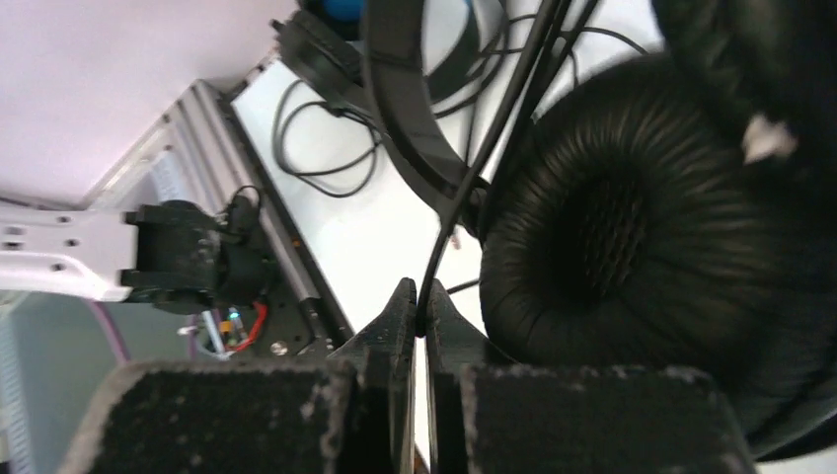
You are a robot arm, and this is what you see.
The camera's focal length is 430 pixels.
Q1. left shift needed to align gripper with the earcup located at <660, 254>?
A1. No

